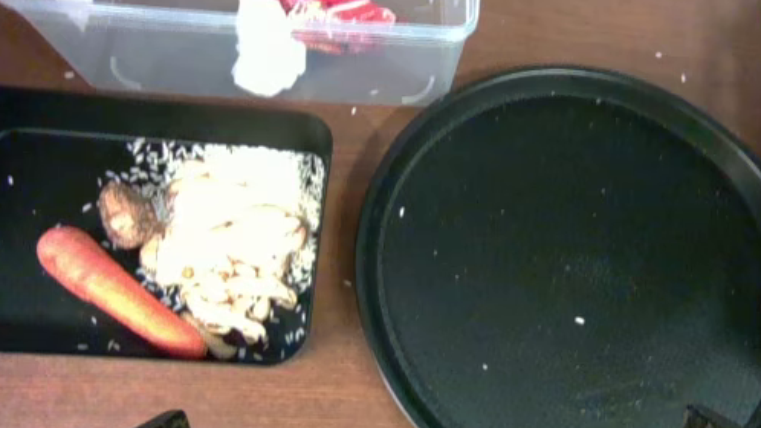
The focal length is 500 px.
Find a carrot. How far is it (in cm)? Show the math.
Position in the image: (77, 260)
Edge pixels: (44, 233), (188, 358)
Apparent span = √((188 - 44)² + (358 - 233)²) = 191 px
Actual span ≈ 12.2 cm
Depth = focal length × actual span / apparent span = 500 × 12.2 / 191 = 31.9 cm
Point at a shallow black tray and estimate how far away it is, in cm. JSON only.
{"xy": [35, 141], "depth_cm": 37.6}
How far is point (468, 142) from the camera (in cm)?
41.4
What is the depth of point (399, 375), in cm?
33.8
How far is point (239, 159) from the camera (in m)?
0.386
